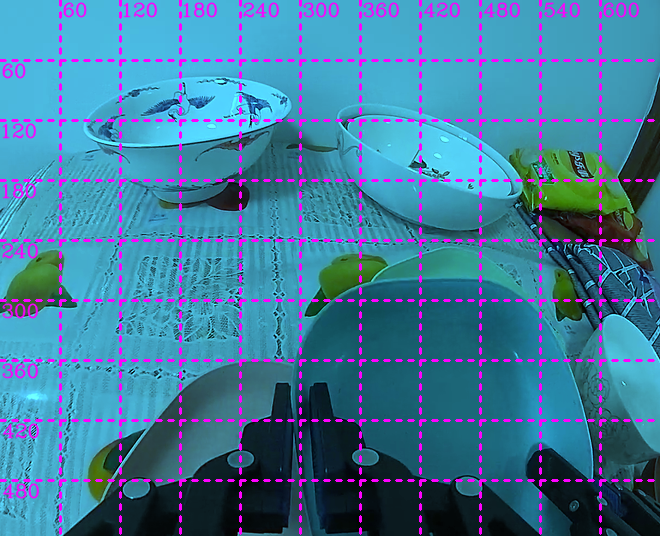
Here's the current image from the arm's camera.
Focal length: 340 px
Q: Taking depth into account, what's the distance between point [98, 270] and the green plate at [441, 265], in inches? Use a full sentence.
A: The 3D distance between point [98, 270] and the green plate at [441, 265] comes to 9.9 inches.
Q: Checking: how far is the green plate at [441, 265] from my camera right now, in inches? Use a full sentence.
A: The camera sees the green plate at [441, 265] at a depth of 9.4 inches.
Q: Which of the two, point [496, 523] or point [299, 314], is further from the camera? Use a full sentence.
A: Checking point [496, 523] against point [299, 314], the farther from the camera turns out to be point [299, 314].
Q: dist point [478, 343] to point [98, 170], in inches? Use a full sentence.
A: The segment joining point [478, 343] and point [98, 170] has a length of 15.2 inches.
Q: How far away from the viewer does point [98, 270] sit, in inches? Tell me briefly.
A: The picture puts point [98, 270] at a depth of 7.9 inches.
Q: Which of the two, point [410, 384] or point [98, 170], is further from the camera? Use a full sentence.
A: Between point [410, 384] and point [98, 170], the object deeper in the scene is point [98, 170].
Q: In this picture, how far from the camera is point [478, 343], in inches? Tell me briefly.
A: The camera sees point [478, 343] at a depth of 6.6 inches.
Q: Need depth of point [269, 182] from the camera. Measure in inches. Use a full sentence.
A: Relative to the camera, point [269, 182] sits at a depth of 12.5 inches.
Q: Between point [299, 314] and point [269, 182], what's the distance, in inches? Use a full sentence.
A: Measured in 3D, the distance from point [299, 314] to point [269, 182] is 6.4 inches.
